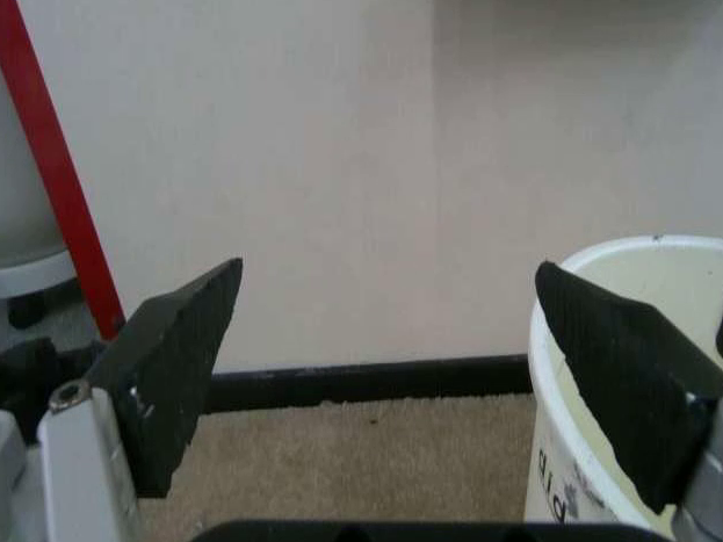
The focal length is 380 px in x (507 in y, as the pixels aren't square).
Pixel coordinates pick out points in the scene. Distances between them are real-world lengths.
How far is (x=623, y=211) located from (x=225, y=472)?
0.561 m

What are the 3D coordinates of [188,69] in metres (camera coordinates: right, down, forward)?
(-0.184, -0.161, 0.396)

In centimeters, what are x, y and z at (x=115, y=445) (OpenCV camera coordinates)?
(-4.6, 2.4, 6.9)

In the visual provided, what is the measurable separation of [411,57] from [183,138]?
0.858 ft

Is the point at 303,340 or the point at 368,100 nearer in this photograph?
the point at 368,100

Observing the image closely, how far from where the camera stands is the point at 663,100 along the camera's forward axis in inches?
16.10

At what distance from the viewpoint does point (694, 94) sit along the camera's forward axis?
0.406m

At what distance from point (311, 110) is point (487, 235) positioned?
241 mm

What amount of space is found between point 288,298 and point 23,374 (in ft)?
1.385

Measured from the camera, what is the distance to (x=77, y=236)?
0.628 meters

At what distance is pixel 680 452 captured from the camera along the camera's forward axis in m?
0.072

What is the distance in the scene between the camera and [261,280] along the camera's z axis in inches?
19.43

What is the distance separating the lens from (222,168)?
43.6cm

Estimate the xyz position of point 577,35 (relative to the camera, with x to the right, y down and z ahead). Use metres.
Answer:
(0.222, -0.181, 0.386)

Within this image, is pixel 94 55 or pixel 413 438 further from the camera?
pixel 413 438

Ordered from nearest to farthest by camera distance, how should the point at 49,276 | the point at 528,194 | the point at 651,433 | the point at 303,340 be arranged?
the point at 651,433 → the point at 528,194 → the point at 303,340 → the point at 49,276

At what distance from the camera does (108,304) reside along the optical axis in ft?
2.221

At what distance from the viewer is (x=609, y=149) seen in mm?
429

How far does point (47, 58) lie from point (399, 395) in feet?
1.718

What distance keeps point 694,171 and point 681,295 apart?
0.216 meters

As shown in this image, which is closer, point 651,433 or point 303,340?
point 651,433

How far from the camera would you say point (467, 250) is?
1.570 ft

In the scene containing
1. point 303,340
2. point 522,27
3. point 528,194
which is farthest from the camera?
point 303,340
